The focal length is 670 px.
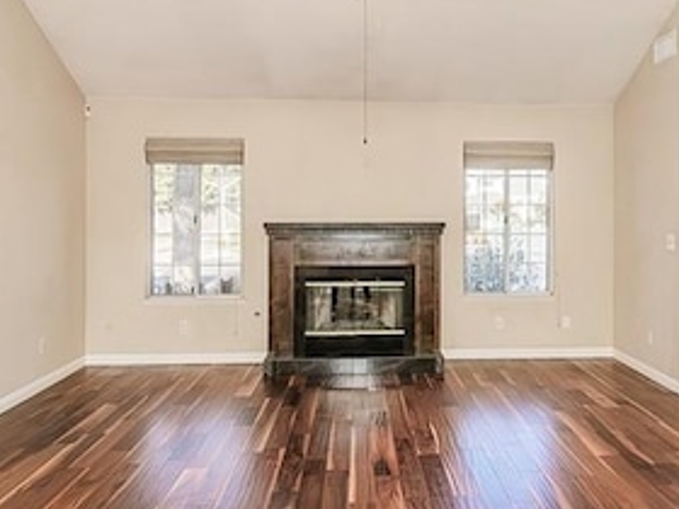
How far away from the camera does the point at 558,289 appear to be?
6581mm

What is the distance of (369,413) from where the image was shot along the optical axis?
4959 millimetres

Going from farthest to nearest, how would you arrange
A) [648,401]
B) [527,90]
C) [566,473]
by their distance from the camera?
[527,90] > [648,401] > [566,473]

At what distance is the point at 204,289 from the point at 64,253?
131 cm

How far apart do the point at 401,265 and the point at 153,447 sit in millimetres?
2976

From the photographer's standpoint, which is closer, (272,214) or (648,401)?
(648,401)

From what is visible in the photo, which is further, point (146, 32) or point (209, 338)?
point (209, 338)

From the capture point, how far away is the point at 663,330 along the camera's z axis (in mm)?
5416

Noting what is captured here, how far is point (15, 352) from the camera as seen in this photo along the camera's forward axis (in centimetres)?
539

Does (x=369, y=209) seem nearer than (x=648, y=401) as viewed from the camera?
No

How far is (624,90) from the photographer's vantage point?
6171mm

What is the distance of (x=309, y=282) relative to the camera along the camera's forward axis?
6.51 m

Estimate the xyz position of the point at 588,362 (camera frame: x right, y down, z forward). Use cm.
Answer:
(246, 105, 635)

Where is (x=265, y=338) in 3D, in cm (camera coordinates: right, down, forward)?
(-68, 81, 677)

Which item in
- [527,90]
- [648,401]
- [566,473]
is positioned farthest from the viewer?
[527,90]

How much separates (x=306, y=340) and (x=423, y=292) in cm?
121

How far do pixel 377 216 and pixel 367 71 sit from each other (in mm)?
1451

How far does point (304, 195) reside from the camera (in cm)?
673

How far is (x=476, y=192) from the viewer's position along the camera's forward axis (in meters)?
6.72

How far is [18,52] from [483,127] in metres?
4.11

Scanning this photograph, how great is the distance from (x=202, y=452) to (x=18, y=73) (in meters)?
3.22

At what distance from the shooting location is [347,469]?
12.4ft

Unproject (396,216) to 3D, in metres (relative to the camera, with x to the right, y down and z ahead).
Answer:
(0.61, -0.39, 6.71)
